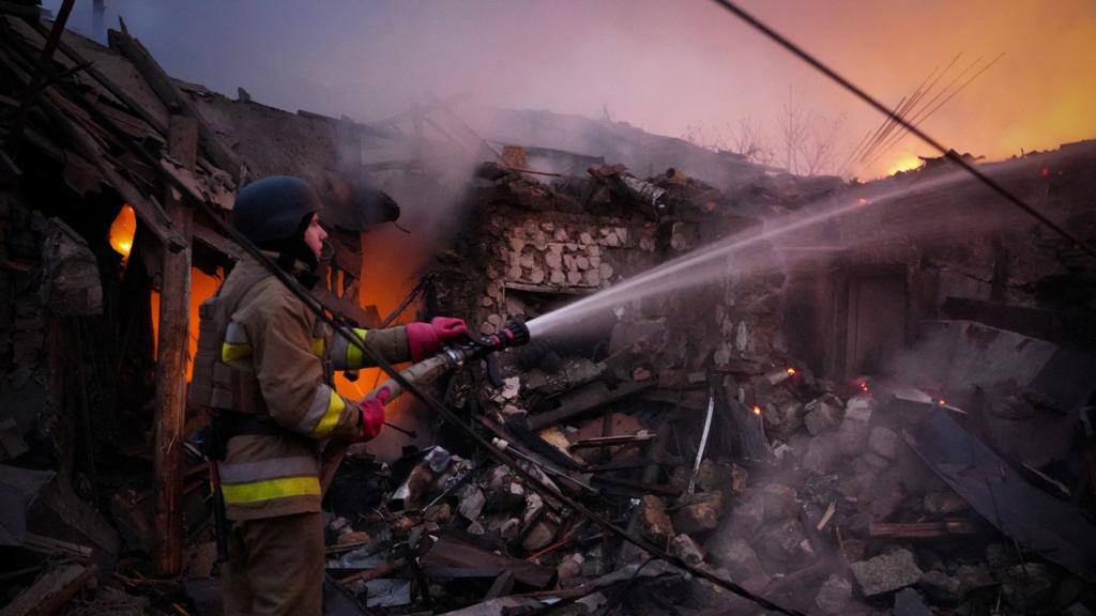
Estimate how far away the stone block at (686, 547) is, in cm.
570.3
